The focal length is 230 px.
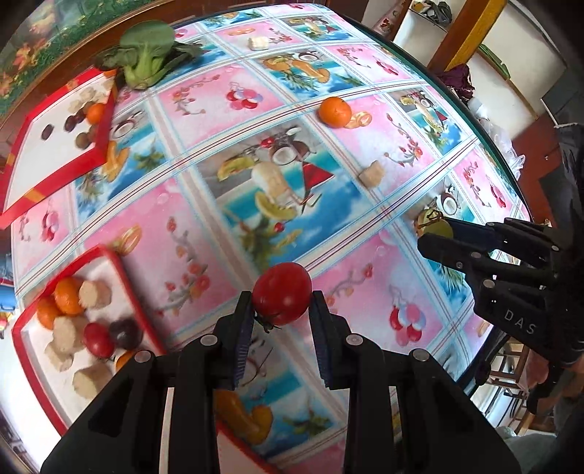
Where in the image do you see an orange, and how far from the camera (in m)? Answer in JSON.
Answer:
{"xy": [335, 111], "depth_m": 0.202}

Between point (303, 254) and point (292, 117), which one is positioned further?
point (292, 117)

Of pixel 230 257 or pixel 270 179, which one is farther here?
pixel 270 179

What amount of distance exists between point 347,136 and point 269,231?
0.465 ft

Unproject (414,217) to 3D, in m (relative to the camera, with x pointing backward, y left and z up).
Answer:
(-0.207, -0.140, 0.023)

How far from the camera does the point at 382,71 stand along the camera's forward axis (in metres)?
0.283

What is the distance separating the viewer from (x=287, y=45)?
27.6 cm

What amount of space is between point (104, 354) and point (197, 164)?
194mm

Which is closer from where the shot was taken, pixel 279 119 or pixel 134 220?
pixel 134 220

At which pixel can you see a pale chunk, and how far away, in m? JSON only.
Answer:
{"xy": [372, 174], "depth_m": 0.191}

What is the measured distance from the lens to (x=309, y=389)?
0.156 metres

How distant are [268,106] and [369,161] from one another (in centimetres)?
13.0

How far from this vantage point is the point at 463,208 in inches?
8.65

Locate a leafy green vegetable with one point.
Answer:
[146, 54]

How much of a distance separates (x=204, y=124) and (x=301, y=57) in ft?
0.675

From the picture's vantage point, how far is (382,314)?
0.584 feet

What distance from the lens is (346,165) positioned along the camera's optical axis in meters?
0.214

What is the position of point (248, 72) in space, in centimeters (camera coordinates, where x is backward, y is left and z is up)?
(-24.4, 4.4, 22.9)

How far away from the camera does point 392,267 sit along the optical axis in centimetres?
19.0

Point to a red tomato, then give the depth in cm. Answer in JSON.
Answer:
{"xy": [281, 293], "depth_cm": 10.4}

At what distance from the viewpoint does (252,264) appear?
0.594ft
